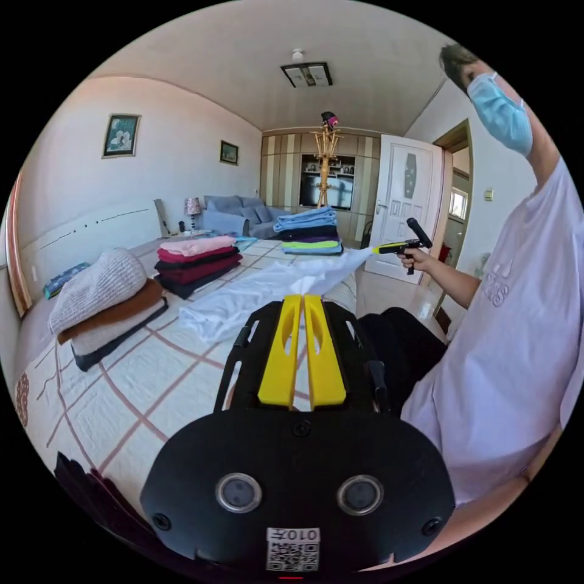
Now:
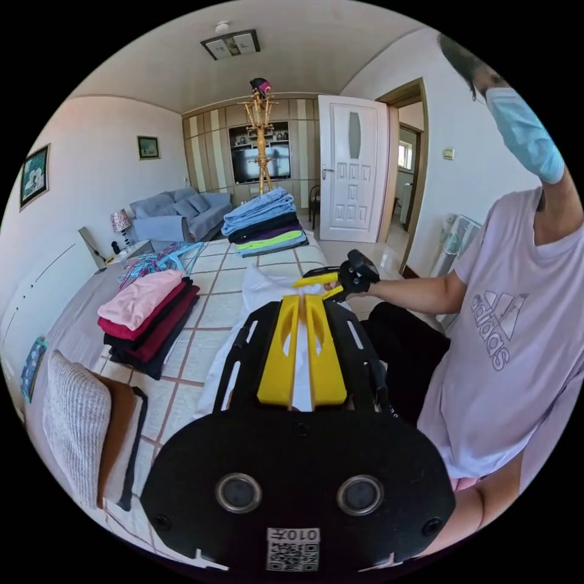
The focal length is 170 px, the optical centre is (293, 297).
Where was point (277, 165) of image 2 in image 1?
[342, 197]
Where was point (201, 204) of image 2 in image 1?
[265, 215]
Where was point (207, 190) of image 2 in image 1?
[273, 205]
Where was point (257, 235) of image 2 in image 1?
[300, 237]
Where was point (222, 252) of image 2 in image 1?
[270, 247]
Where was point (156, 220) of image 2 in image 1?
[223, 215]
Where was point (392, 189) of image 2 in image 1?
[440, 233]
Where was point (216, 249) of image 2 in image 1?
[266, 244]
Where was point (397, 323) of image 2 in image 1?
[399, 322]
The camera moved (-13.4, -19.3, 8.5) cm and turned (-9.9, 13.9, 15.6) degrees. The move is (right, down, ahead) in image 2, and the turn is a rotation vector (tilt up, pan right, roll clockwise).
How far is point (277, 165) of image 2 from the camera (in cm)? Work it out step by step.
In image 1: (342, 197)
Lens distortion: too large to triangulate
Estimated depth ≈ 321.8 cm
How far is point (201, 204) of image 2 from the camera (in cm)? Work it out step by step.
In image 1: (265, 215)
Lens distortion: too large to triangulate
Estimated depth ≈ 291.3 cm
